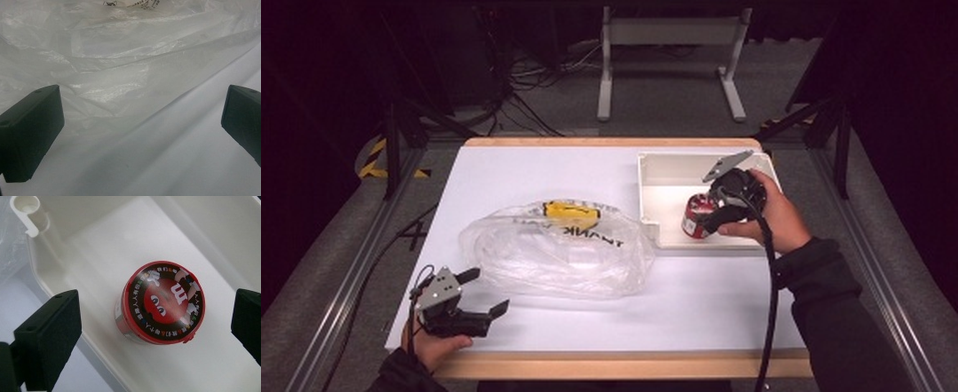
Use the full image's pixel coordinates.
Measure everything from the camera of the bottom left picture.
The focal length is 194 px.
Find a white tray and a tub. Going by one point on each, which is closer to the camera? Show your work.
White tray: pixel (84, 206), depth ≈ 19.4 cm
Tub: pixel (155, 342), depth ≈ 14.0 cm
Compare the depths: 14.0 < 19.4
Closer: tub
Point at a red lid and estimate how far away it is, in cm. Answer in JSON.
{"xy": [160, 302], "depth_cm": 14.4}
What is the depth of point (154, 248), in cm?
24.5
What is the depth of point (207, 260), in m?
0.259
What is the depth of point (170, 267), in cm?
15.6
